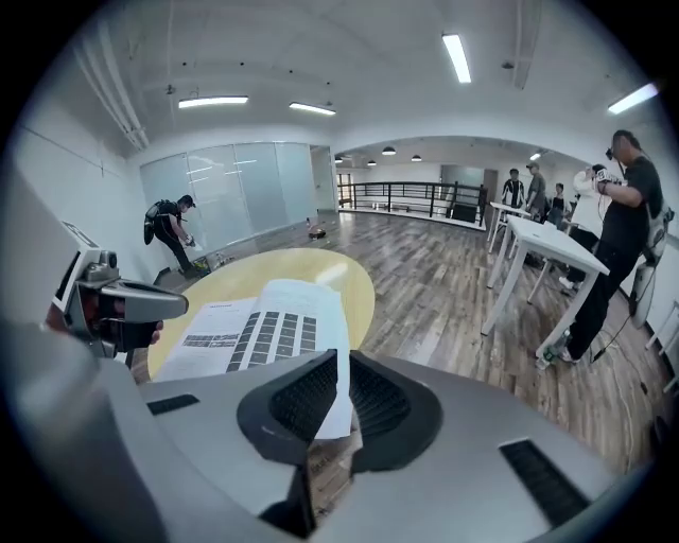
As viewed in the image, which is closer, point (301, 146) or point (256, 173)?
point (256, 173)

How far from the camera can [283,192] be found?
4.060 m

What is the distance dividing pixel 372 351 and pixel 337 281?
30.36 inches

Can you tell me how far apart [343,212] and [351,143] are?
2.307 m

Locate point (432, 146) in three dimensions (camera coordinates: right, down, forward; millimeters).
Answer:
(2831, -4094, 3933)

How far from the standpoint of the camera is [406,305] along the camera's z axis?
1311 millimetres

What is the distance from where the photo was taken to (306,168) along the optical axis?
14.020 ft

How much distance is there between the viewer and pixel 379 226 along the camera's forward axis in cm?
353.6

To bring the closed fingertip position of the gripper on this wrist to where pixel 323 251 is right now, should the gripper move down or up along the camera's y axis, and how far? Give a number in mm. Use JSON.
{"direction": "up", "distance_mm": 138}

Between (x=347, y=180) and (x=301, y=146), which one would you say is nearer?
(x=301, y=146)

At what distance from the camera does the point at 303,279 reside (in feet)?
1.402

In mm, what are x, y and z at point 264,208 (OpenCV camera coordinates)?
(-2082, -1759, 3815)

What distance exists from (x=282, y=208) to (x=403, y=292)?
13.490 ft

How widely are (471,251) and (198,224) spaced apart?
5.340 m

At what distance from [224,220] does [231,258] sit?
1303mm

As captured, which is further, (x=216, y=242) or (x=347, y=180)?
(x=347, y=180)

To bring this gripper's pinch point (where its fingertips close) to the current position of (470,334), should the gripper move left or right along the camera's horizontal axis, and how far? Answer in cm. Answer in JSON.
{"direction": "right", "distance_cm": 94.0}

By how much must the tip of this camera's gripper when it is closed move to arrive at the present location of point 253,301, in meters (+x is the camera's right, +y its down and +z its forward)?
(-0.194, 0.006, 0.220)

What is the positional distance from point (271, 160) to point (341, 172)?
293.7cm

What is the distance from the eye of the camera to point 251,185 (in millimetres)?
3366

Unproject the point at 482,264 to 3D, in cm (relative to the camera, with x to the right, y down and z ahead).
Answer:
(187.6, -14.0, 177.8)

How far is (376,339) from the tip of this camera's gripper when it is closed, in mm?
1051

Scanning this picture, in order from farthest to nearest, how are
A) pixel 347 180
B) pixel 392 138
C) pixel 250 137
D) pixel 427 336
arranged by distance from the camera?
pixel 347 180 > pixel 392 138 > pixel 250 137 > pixel 427 336

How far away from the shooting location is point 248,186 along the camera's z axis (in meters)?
3.322

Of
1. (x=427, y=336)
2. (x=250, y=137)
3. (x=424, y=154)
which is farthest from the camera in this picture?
(x=424, y=154)

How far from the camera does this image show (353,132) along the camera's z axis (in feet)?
13.127

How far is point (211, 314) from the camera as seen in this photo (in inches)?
11.39
